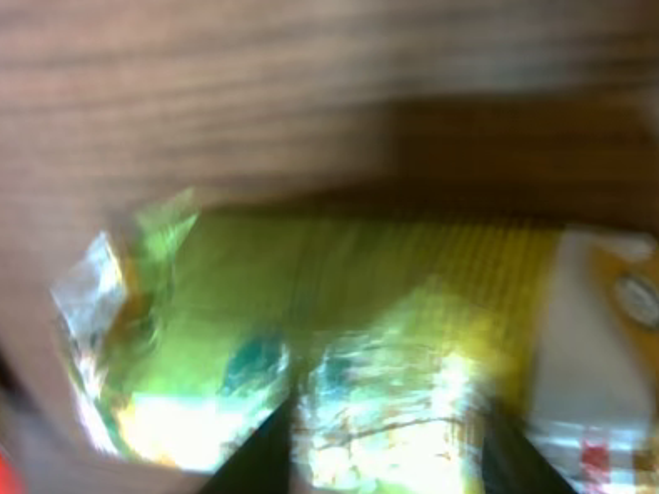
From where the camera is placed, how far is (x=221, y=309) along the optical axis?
0.354 feet

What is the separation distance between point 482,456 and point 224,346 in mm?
50

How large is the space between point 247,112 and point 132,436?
0.236 ft

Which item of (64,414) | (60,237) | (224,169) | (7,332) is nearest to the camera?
(224,169)

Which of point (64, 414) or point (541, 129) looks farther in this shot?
point (64, 414)

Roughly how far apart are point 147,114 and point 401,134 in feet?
0.193

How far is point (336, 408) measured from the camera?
0.096 metres

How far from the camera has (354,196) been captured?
11.7 centimetres

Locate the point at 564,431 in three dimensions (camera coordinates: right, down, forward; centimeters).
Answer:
(3.6, 2.8, 7.9)

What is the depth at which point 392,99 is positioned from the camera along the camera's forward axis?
9.9 cm

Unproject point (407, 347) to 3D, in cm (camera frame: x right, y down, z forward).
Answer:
(1.3, 1.7, 9.0)

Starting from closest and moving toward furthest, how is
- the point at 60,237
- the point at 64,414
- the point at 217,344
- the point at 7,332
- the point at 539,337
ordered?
1. the point at 539,337
2. the point at 217,344
3. the point at 60,237
4. the point at 7,332
5. the point at 64,414

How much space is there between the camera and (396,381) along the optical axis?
0.090 metres

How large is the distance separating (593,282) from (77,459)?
290 mm

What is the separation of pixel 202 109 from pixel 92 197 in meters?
0.052

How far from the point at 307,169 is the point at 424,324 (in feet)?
0.148

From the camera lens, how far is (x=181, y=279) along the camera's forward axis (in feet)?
0.383

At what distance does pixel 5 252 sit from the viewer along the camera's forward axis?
0.185m

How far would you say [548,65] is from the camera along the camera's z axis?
0.085 m

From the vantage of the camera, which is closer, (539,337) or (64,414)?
(539,337)

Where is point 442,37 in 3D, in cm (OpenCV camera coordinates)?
(1.9, -3.5, 8.8)

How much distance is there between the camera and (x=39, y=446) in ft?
0.991

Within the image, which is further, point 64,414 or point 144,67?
point 64,414
